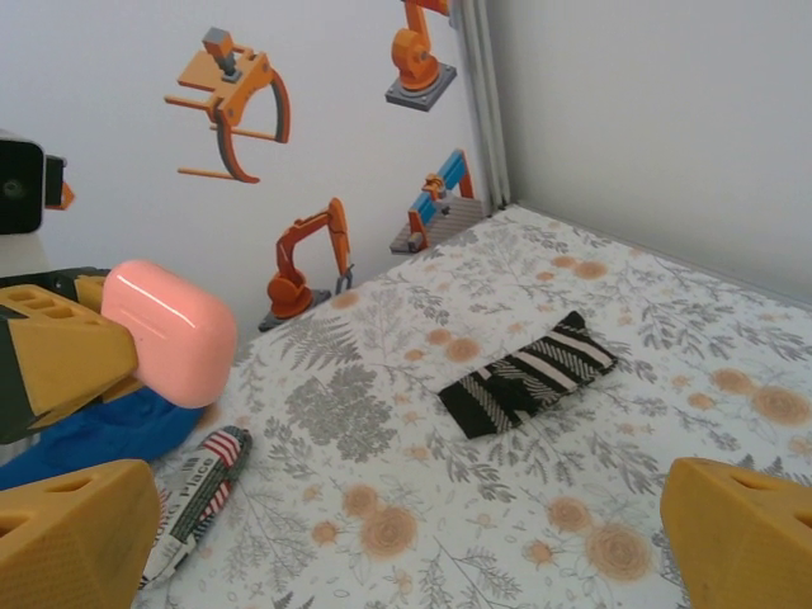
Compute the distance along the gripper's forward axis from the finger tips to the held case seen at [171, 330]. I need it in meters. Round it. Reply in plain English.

Around 0.08 m forward.

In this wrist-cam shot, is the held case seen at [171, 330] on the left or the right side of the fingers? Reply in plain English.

left

